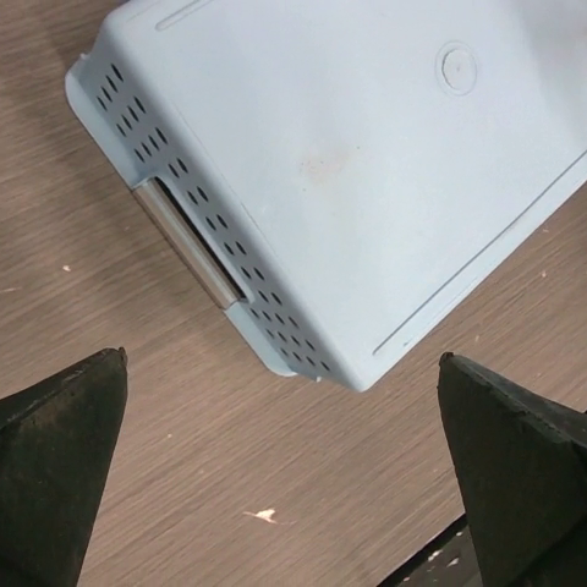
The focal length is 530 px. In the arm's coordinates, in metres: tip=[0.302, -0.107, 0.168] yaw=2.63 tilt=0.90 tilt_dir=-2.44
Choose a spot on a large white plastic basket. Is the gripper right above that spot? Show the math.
Large white plastic basket: pixel (367, 137)
Going straight down, the gripper lands at: (172, 315)
Error right in the image ≈ 0.070 m
Error up in the image ≈ 0.084 m
Image right, in the arm's axes = (cos(yaw), sin(yaw)) = (cos(2.63), sin(2.63)) = (-0.872, 0.490)
Image up, in the arm's axes = (-sin(yaw), cos(yaw)) = (-0.490, -0.872)
Move = error right × image right + error up × image up = 0.070 × (-0.872, 0.490) + 0.084 × (-0.490, -0.872) = (-0.102, -0.039) m
New position = tip + move = (0.302, -0.107) + (-0.102, -0.039) = (0.200, -0.146) m
Distance to move = √((-0.102)² + (-0.039)²) = 0.109 m
Lined up (within 0.02 m)? 0.109 ≥ 0.02, so no
